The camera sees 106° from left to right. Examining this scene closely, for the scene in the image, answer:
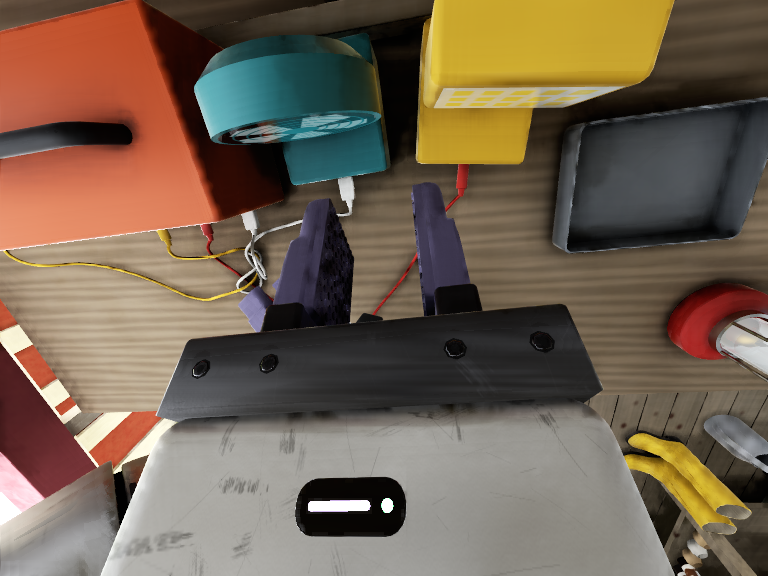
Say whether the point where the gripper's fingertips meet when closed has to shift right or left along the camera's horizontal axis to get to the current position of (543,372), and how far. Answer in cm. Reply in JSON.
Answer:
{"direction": "right", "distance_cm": 3.3}

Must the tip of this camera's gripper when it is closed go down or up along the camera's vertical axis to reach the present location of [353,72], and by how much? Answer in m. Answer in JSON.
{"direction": "up", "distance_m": 0.102}

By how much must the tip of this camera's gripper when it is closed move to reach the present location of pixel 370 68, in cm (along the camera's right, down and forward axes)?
(-0.7, -11.6, 6.1)

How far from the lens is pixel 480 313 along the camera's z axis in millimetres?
67

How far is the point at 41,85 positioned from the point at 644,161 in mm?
607

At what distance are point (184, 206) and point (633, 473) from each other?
100.57 inches

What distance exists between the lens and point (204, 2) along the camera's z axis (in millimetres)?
329

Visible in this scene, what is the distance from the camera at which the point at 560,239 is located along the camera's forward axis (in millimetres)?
379

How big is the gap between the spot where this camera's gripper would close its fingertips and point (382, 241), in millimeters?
301

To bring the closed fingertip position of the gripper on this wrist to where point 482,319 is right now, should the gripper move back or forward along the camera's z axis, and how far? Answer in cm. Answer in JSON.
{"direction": "back", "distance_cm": 6.3}

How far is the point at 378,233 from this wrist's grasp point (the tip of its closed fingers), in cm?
29.8

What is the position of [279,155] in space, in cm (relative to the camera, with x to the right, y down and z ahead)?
(-14.0, -17.8, 38.9)

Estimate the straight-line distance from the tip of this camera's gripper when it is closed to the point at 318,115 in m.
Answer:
0.097

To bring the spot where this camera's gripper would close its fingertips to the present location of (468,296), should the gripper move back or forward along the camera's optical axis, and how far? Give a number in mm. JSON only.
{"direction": "back", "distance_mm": 53}

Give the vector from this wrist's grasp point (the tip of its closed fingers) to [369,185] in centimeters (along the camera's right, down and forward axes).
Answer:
(-1.8, -11.3, 26.8)

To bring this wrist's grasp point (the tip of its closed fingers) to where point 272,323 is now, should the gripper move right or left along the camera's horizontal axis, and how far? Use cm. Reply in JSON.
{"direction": "left", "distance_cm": 2.9}

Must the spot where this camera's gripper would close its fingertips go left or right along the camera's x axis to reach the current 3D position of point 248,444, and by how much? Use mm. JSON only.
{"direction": "left", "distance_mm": 25}

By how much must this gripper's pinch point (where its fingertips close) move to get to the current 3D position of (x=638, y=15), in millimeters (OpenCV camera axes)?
(119, -98, 5)

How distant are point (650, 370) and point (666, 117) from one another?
383 millimetres

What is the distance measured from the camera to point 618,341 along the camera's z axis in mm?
464
